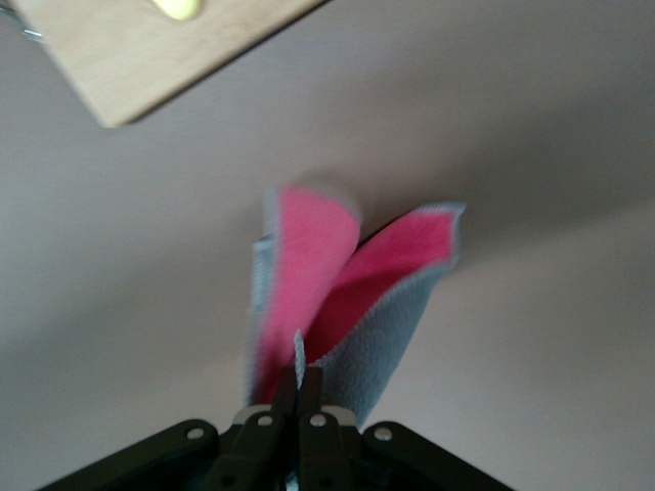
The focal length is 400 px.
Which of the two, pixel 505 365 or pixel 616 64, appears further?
pixel 505 365

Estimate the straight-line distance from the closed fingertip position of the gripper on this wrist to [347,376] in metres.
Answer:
0.02

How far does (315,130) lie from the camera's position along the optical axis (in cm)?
25.8

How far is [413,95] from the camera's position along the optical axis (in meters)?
0.24

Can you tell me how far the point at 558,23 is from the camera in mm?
224

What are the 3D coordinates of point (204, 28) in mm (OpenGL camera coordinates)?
(-74, 128, -230)

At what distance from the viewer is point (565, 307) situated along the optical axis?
0.30m

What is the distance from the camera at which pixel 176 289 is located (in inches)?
12.44

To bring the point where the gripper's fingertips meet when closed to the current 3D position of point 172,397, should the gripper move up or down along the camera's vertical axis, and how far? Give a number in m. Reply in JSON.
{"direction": "down", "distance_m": 0.080}

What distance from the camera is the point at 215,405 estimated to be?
36.6 centimetres

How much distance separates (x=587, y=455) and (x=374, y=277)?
1.002 ft

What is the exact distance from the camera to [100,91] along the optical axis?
24.8cm

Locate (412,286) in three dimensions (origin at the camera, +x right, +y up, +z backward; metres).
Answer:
(0.044, -0.021, -0.211)

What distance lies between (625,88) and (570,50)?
43 mm

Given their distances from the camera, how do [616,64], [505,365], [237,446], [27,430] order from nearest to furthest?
[237,446]
[616,64]
[505,365]
[27,430]

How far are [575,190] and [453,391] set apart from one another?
0.625 feet

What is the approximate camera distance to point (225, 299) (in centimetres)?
31.6

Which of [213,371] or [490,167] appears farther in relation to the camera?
[213,371]

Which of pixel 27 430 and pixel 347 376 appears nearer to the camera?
pixel 347 376

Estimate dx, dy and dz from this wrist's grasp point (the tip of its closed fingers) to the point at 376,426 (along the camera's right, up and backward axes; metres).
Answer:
(0.024, 0.008, 0.050)

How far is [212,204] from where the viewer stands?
0.28m

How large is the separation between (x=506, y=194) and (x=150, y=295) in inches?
11.00

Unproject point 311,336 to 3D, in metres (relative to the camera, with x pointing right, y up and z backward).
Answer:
(-0.009, -0.043, -0.190)

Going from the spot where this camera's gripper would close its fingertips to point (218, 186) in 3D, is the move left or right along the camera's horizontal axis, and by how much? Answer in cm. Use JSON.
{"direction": "left", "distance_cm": 6.7}

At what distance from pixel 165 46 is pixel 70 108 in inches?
3.29

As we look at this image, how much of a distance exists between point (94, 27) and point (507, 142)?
0.859ft

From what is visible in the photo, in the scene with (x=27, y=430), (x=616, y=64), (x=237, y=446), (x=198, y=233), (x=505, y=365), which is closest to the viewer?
(x=237, y=446)
